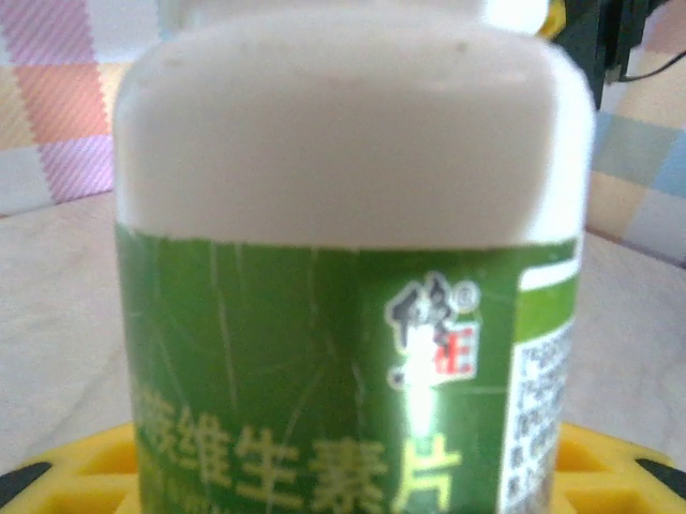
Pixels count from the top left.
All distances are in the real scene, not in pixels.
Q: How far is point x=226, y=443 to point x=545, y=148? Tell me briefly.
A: I'd say 0.048 meters.
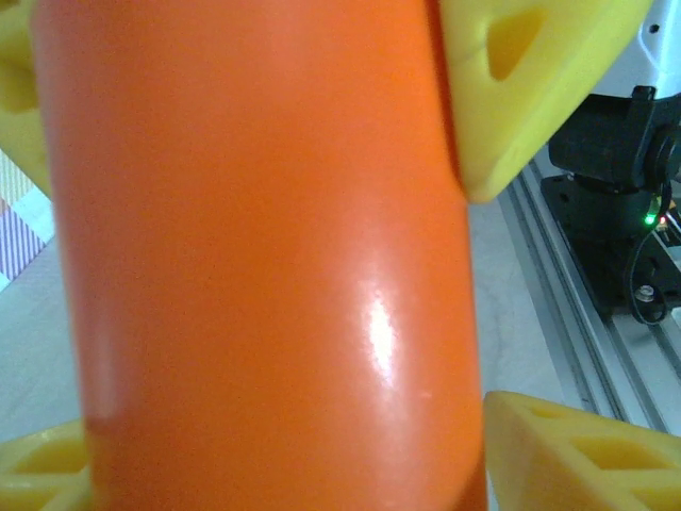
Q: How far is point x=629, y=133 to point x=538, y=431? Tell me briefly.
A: I'd say 0.311 meters.
